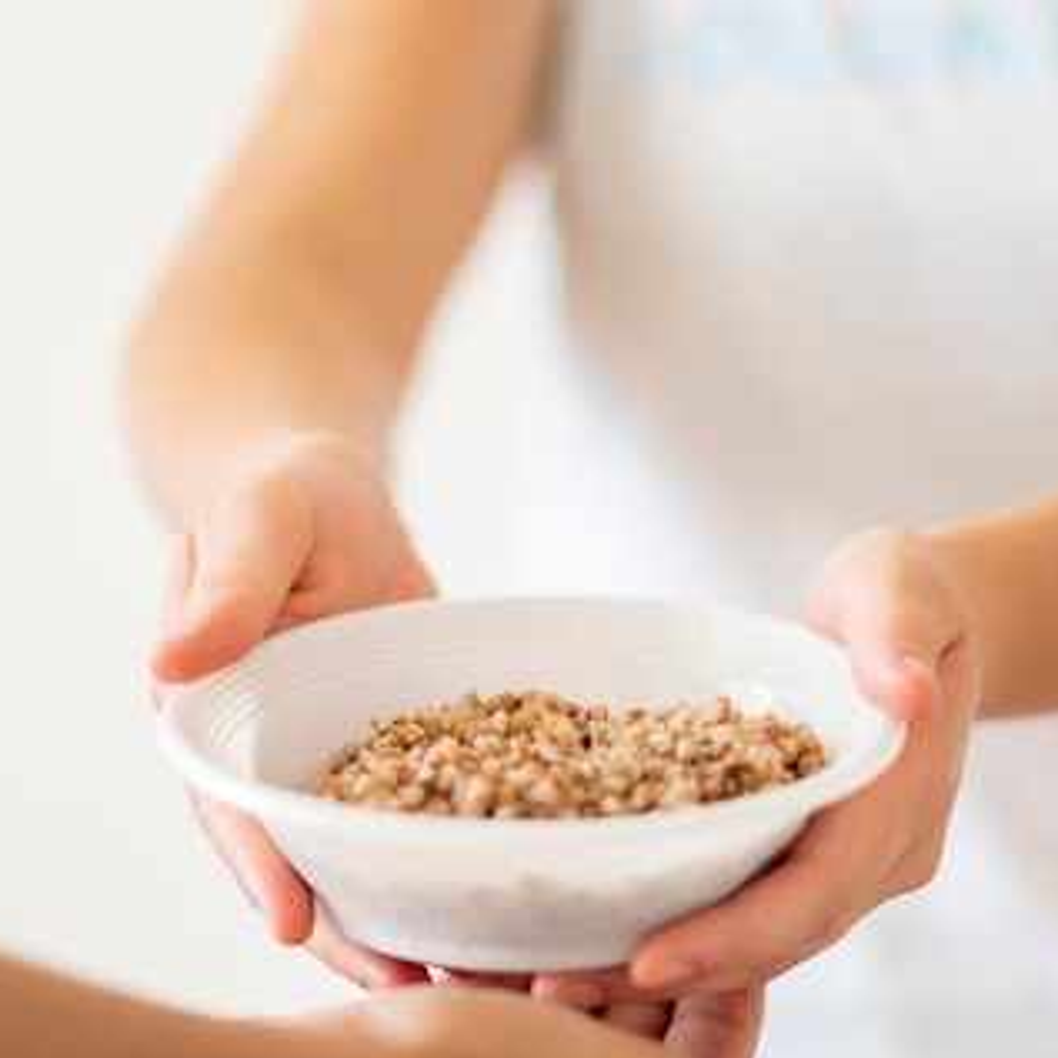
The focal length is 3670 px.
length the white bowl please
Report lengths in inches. 6.2 in
